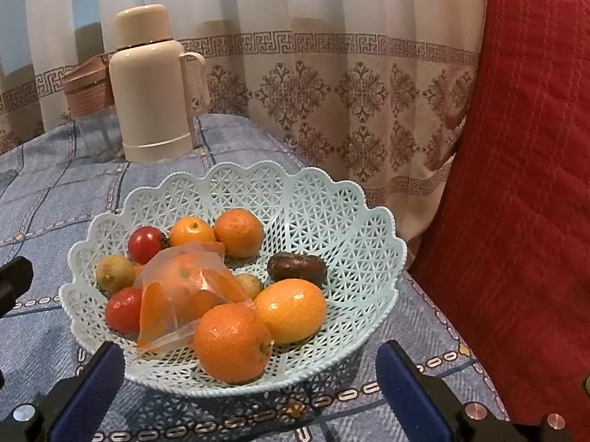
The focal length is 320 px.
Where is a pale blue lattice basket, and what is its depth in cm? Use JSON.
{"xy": [307, 213], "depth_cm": 26.5}
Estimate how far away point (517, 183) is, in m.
0.633
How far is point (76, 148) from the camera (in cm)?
55.0
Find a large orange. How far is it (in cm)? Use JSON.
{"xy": [231, 343], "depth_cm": 14.2}
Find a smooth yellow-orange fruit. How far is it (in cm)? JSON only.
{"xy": [292, 305], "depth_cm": 17.4}
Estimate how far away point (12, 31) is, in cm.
44.3
